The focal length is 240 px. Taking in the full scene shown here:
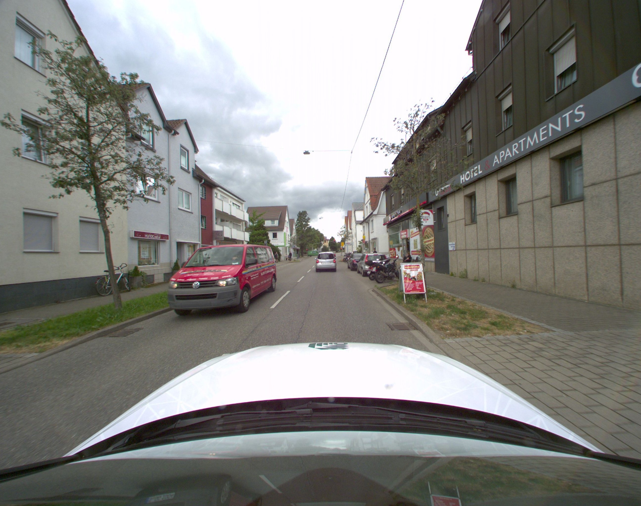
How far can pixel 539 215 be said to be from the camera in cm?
709

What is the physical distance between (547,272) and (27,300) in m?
15.6

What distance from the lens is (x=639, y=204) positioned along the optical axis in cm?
481

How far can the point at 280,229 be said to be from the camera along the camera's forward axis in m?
52.1

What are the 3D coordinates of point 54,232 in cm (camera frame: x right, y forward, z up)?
(-940, 831, 64)

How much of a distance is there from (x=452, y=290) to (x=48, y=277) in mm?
13561

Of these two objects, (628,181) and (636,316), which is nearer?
(636,316)

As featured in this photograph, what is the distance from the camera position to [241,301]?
661cm

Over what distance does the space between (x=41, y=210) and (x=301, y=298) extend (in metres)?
8.96

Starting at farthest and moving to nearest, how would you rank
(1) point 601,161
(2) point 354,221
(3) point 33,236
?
1. (2) point 354,221
2. (3) point 33,236
3. (1) point 601,161

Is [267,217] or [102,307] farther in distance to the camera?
[267,217]

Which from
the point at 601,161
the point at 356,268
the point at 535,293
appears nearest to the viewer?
the point at 601,161

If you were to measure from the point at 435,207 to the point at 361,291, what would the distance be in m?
7.88

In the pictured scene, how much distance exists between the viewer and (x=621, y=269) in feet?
16.9

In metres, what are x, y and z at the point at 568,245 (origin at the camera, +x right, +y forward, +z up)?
(6.36, 6.27, 0.15)

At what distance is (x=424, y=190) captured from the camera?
6622mm

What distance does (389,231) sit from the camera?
24.6 metres

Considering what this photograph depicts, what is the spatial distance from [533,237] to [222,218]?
2840 centimetres

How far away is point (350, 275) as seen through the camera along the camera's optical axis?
1575 cm

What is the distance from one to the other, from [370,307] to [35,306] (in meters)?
10.4

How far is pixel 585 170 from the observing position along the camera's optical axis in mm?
5825

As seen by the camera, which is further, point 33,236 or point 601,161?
point 33,236

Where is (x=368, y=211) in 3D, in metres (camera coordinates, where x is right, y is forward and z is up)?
(6.53, 36.40, 6.07)
